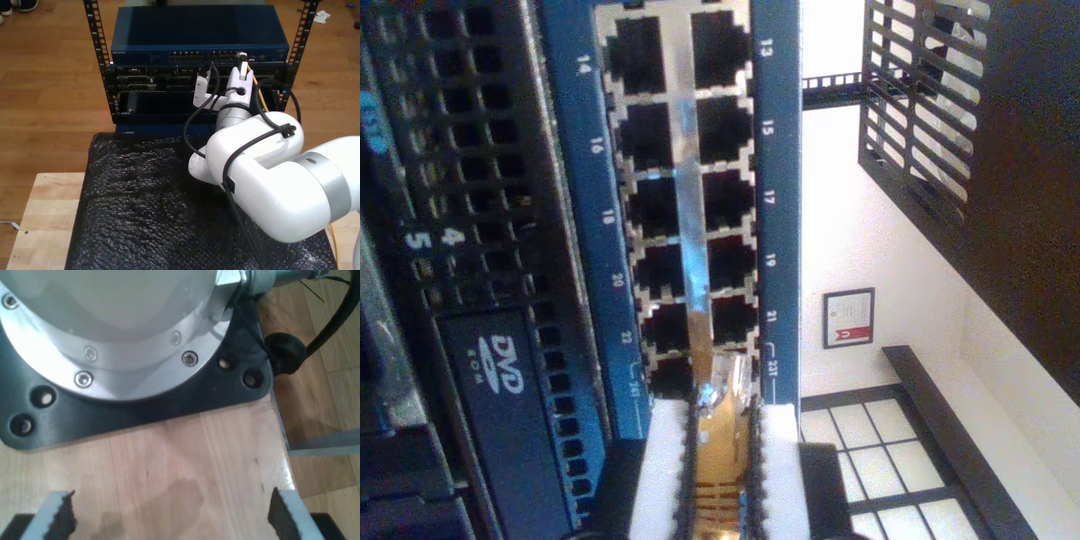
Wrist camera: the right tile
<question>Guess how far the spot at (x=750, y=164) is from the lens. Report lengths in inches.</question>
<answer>I'd say 5.3 inches.</answer>
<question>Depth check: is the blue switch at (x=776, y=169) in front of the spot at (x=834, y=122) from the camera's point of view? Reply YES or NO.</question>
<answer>YES</answer>
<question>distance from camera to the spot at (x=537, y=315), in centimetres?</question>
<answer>12.8 centimetres, roughly.</answer>
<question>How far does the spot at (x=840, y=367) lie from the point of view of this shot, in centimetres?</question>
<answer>About 551.6 centimetres.</answer>
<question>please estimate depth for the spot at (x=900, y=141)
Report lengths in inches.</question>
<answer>The depth is 20.5 inches.</answer>
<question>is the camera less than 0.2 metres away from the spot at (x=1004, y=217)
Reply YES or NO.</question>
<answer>NO</answer>
